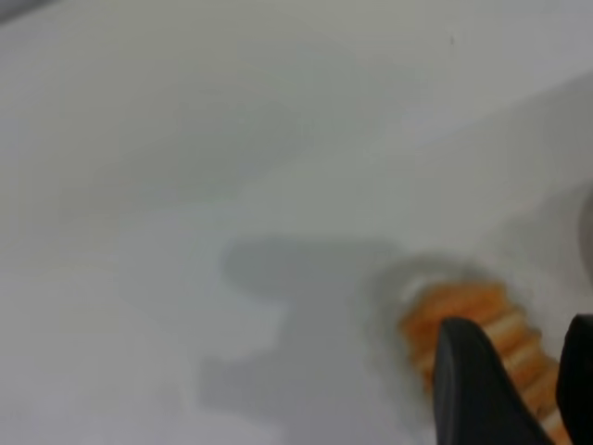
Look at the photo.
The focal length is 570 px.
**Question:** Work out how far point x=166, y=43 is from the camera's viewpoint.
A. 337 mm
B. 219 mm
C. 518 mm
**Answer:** A

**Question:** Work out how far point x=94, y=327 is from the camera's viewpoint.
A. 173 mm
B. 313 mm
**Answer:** B

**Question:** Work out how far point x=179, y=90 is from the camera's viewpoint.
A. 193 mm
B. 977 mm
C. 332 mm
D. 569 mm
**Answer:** C

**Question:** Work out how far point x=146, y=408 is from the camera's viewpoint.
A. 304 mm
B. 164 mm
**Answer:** A

